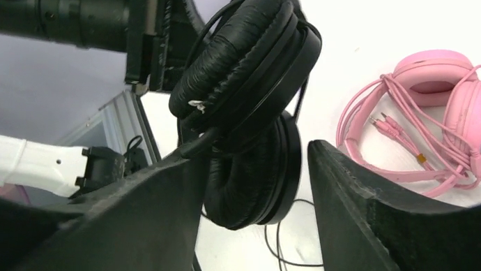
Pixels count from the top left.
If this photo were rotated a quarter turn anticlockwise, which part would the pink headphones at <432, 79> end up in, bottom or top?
top
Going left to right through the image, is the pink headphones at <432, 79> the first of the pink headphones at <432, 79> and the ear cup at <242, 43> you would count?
no
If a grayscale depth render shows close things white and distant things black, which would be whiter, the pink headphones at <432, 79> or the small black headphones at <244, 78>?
the small black headphones
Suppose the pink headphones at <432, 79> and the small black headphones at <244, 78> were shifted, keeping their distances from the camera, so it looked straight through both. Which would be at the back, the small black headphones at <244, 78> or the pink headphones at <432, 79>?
the pink headphones
